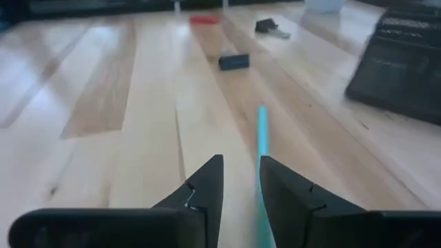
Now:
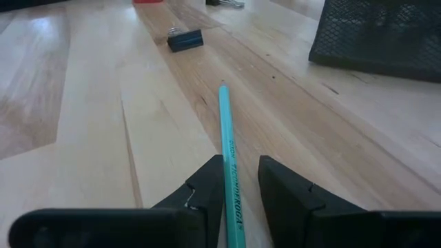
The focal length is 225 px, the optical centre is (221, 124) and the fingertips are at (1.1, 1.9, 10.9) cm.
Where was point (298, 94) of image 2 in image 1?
[330, 124]
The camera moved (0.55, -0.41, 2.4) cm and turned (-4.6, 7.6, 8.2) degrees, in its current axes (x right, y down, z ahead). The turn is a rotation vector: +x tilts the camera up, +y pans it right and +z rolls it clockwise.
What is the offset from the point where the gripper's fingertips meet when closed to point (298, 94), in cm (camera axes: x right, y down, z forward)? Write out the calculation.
In image 1: (330, 124)
Lens distortion: small
Without the rotation = (330, 124) rotated by (4.6, -7.6, -8.2) degrees = (293, 94)
Parallax in x = 293 − 298 = -5 px, too small to triangulate
Depth by eye ≈ 12.9 cm
Right of the camera = (x − centre x) × depth / focal length = (298 − 221) × 12.9 / 225 = 4.4 cm
Down from the camera = (y − centre y) × depth / focal length = (94 − 124) × 12.9 / 225 = -1.7 cm
Offset = (right, down, depth) − fingertips = (4.4, -1.7, 12.9) − (1.1, 1.9, 10.9) = (3.3, -3.6, 2.0) cm
Would the fingertips close on that exact spot? no
